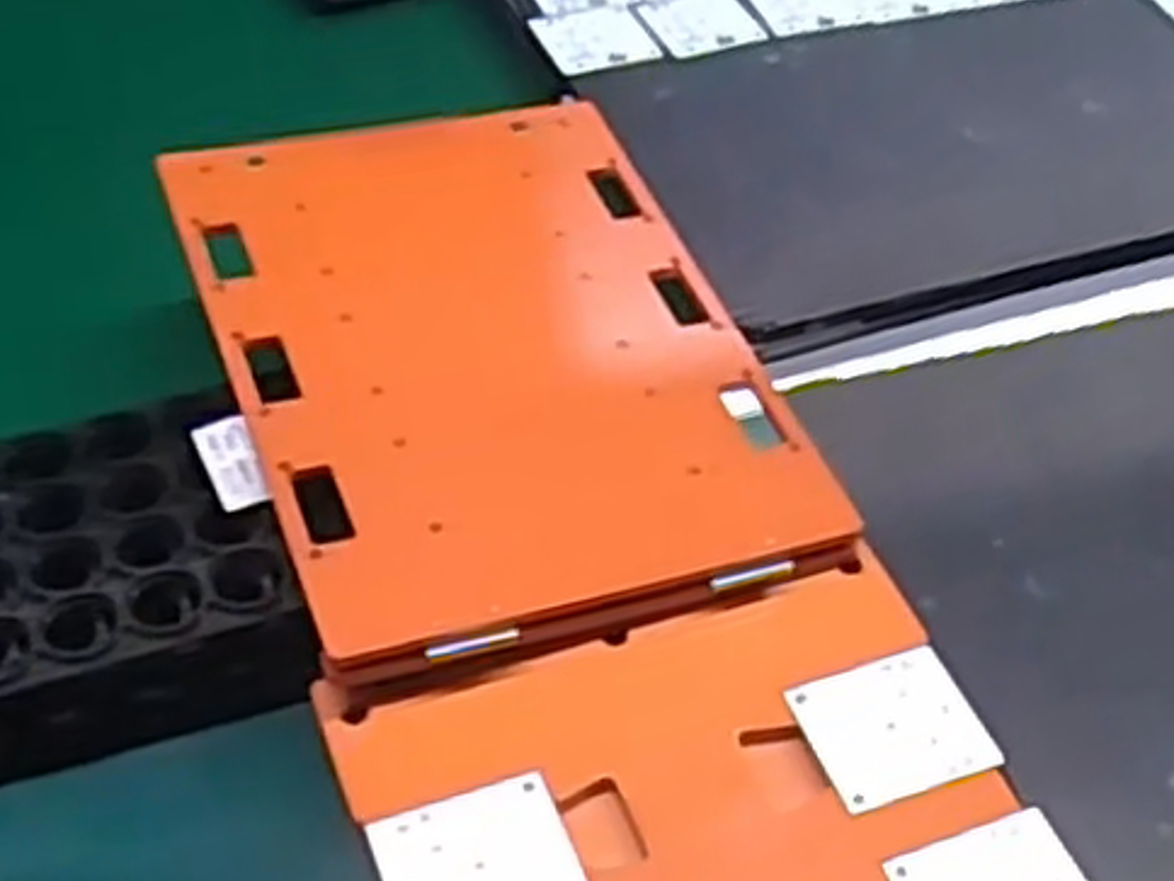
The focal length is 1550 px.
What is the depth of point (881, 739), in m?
0.428
